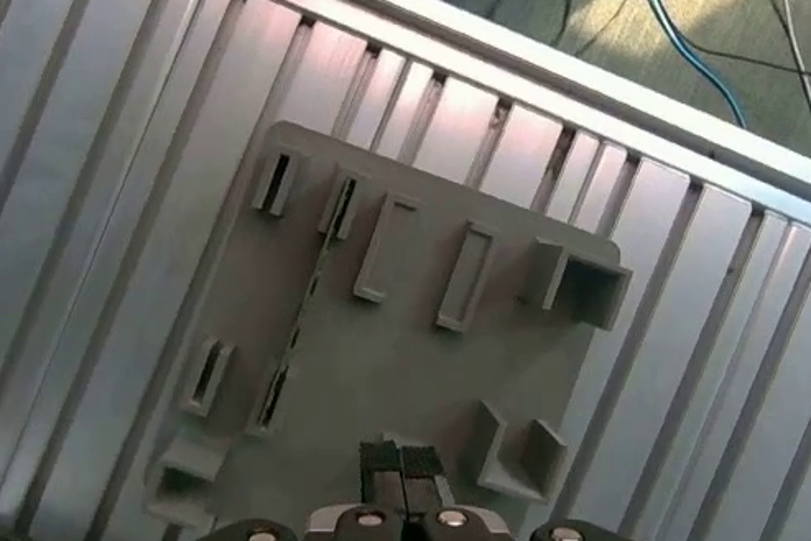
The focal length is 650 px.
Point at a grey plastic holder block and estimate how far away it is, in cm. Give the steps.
Pixel: (384, 300)
Opposite edges: (198, 311), (561, 439)
Apparent size = sqrt((561 - 198)^2 + (439 - 311)^2) = 385 px
True size ≈ 20.2 cm
Depth = focal length * true size / apparent size = 650 * 20.2 / 385 = 34.1 cm
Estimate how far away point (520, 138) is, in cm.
36.5
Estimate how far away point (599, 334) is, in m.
0.367
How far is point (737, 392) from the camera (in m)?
0.370
